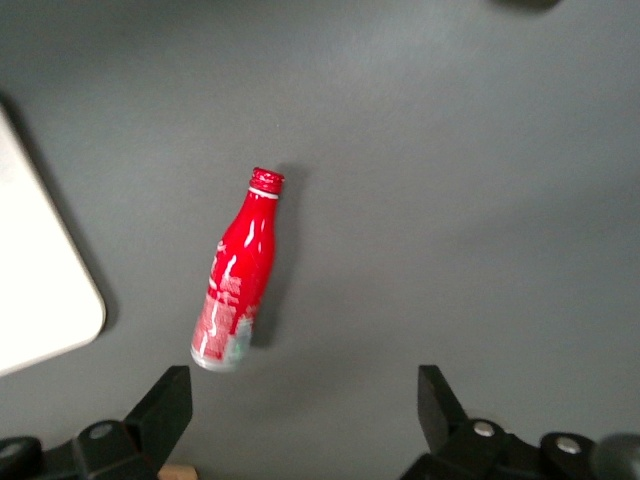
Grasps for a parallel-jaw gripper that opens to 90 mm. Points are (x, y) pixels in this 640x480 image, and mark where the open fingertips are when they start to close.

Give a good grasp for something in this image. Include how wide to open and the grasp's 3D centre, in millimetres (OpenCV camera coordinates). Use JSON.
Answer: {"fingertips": [[207, 256], [281, 280]], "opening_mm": 70, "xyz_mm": [-72, 25, 348]}

